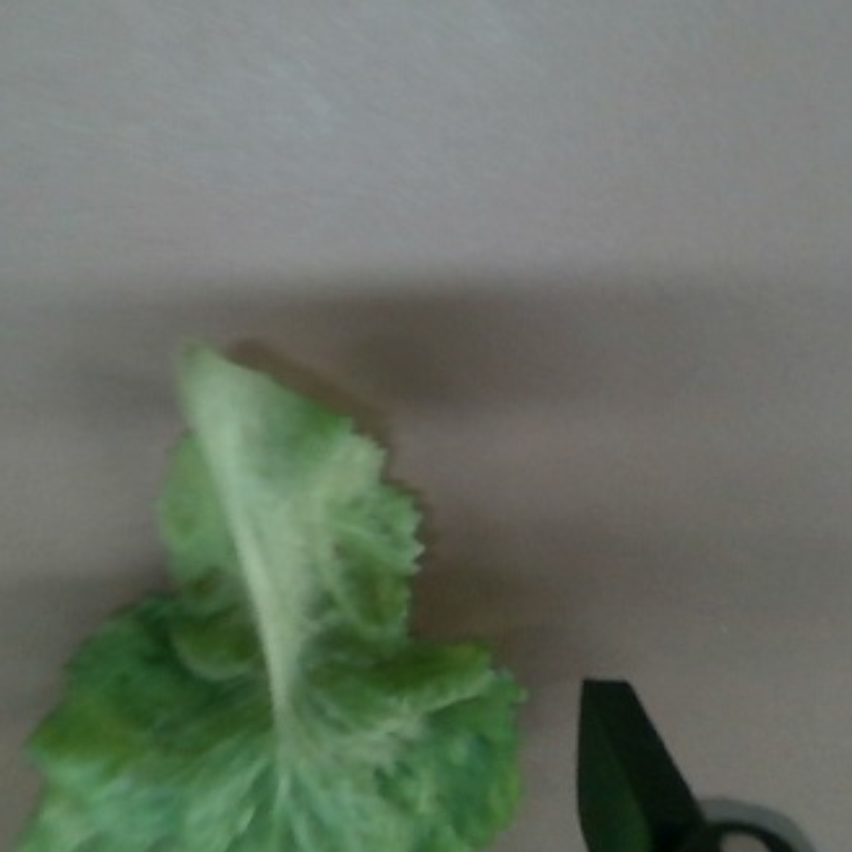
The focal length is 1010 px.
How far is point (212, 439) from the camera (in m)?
0.210
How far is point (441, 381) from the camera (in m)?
0.234
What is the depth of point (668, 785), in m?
0.118
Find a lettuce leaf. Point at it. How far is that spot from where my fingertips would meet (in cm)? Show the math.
Where the fingertips would meet: pixel (291, 702), depth ≈ 16.4 cm
Lettuce leaf: pixel (280, 775), depth ≈ 23.2 cm
Forward = object depth - fingertip depth = 23.2 - 16.4 = 6.8 cm
Right of the fingertips ≈ -0.7 cm
Down from the fingertips ≈ 4.2 cm
Straight-line distance = sqrt(forward^2 + right^2 + down^2) = sqrt(6.8^2 + (-0.7)^2 + 4.2^2) = 8.0 cm
